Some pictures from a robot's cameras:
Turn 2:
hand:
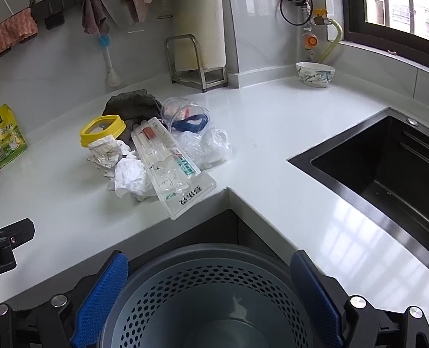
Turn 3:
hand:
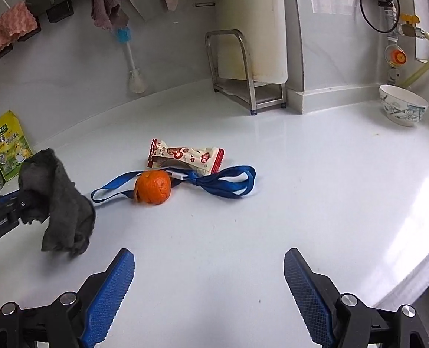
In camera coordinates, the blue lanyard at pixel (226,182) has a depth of 261 mm.
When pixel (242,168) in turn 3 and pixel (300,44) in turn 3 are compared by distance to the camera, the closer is pixel (242,168) in turn 3.
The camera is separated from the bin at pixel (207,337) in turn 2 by 371 mm.
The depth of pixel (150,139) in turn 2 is 334 mm.
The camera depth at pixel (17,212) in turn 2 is 290 mm.
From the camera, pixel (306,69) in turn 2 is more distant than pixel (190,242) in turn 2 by 245 mm.
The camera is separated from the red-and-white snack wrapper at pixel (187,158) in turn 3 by 285 mm.
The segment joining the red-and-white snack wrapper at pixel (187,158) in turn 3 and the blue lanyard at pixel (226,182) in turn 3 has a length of 60 mm.
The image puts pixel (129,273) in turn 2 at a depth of 265 mm.
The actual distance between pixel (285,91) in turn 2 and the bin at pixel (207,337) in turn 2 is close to 613 mm.
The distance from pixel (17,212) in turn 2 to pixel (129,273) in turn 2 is 250 mm.
